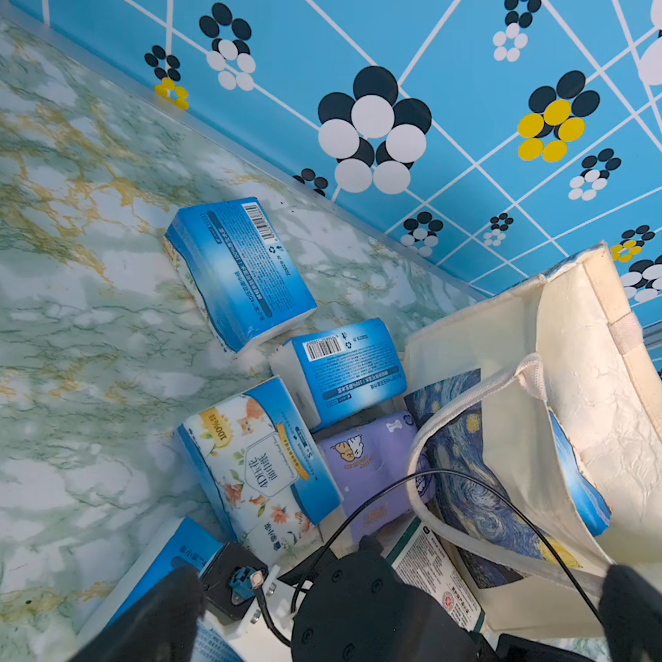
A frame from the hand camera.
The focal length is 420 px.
Input: Give me the side offset to the bag near (570, 331), measured from the fingertips.
Output: 0.199 m right
Input: What is the projected distance from the fingertips to the blue pack near (225, 250) along the approach direction?
Output: 0.345 m
Input: Is the gripper currently to the right of the blue pack near (225, 250), so that it must move left? (Y/N)
Output: Y
Input: remaining gripper advance to the bag near (570, 331)?
Output: 0.368 m
